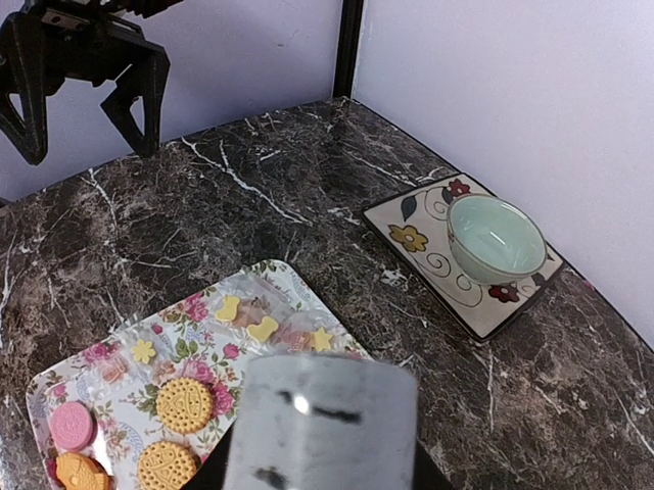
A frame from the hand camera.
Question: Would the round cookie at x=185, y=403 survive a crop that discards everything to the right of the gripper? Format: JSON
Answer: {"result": "yes"}

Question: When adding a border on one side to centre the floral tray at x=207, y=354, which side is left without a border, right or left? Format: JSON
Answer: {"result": "right"}

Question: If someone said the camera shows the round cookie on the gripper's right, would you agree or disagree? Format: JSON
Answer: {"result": "disagree"}

